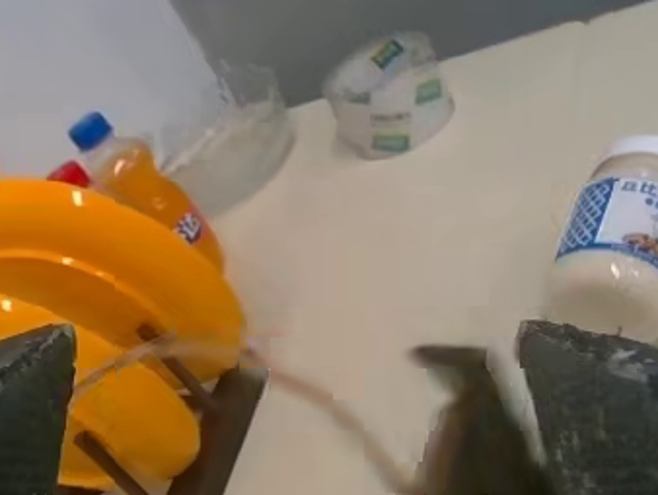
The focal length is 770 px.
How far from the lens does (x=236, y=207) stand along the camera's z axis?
2.151 ft

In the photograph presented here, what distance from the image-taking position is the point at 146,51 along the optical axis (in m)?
0.758

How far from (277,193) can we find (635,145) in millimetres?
337

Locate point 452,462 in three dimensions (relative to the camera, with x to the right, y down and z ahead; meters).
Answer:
(0.057, 0.101, 0.364)

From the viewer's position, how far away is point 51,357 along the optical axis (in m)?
0.093

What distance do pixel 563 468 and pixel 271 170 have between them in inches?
22.81

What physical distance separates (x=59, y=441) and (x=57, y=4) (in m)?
0.655

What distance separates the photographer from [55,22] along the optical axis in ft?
2.171

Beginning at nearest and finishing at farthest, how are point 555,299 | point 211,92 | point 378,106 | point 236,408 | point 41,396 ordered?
point 41,396
point 555,299
point 236,408
point 378,106
point 211,92

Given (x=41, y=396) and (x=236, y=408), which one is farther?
(x=236, y=408)

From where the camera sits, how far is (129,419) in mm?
349

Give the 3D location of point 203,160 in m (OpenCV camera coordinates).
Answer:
(-0.104, -0.071, 0.632)

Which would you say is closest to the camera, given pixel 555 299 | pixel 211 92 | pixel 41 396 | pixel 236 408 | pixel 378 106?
pixel 41 396

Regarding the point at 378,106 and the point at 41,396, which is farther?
the point at 378,106

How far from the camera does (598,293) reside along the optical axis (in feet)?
1.046

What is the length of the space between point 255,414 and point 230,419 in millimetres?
21

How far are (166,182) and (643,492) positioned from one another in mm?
496

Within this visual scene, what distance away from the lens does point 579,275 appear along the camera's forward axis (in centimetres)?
32.1

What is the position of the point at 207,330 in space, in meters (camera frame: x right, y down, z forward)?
(-0.066, 0.045, 0.411)

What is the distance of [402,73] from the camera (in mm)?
580

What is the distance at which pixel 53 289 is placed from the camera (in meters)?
0.383

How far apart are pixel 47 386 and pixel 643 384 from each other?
0.067 metres

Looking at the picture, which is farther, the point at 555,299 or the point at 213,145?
the point at 213,145
